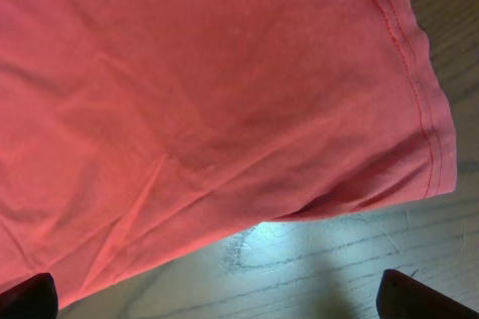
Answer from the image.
Operator: Is the gripper going to be short of the hem at (x=432, y=130) even after moving 90 mm in the direction it points? Return a boolean.
Robot: True
Operator: Give me the in-plane correction for aiming the gripper at the hem at (x=432, y=130).
Robot: Right 146 mm and up 10 mm
